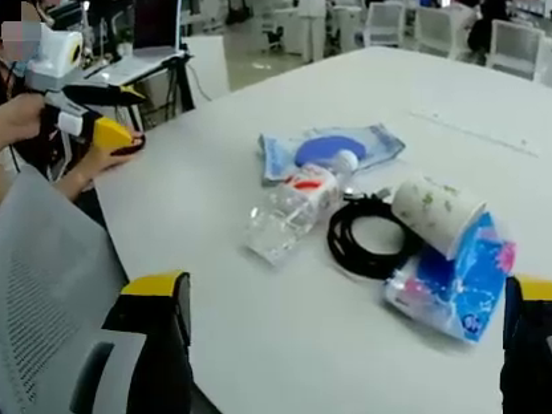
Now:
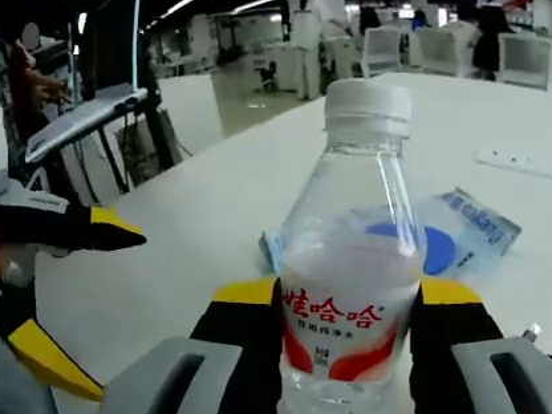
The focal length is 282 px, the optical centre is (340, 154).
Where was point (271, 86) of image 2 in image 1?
[277, 49]
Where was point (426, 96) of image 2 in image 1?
[396, 68]
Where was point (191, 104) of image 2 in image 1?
[203, 62]
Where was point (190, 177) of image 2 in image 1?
[211, 112]
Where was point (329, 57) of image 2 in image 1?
[335, 26]
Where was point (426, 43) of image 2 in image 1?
[424, 21]
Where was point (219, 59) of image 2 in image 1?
[228, 19]
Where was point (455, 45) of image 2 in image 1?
[451, 27]
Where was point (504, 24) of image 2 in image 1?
[504, 11]
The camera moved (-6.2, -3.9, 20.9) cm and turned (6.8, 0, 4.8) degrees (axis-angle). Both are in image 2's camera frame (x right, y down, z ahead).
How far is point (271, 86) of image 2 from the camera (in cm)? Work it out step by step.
In image 1: (277, 49)
Lens distortion: too large to triangulate
Depth ~ 447.1 cm
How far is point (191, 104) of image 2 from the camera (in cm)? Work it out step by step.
In image 1: (203, 62)
Lens distortion: too large to triangulate
Depth ~ 169.5 cm
